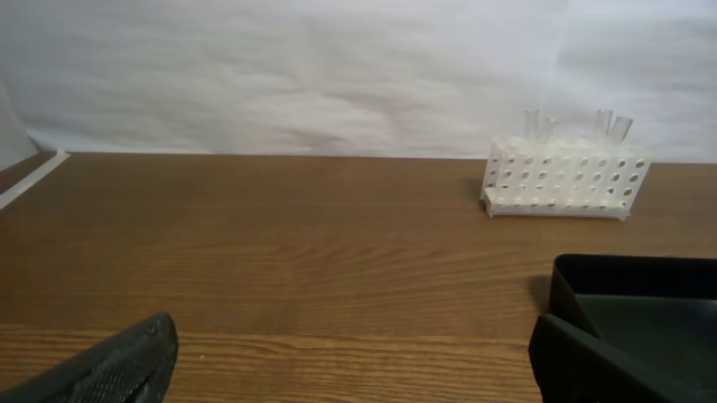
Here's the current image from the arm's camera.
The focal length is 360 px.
Behind point (83, 339), at a greater camera distance, sits point (493, 96), by 278 millimeters.
The straight-line distance between the rack seen at (566, 180) and point (83, 339) is 528 millimeters.
Looking through the camera, the rack seen at (566, 180) is about 441 millimeters away.
From the lens, point (690, 178) is about 574 millimeters away.
The distance between the camera and point (589, 90) comes out to 572 millimeters.
The image puts point (67, 143) at a depth of 651 millimeters.
The scene depth at point (694, 62) is 547 millimeters.
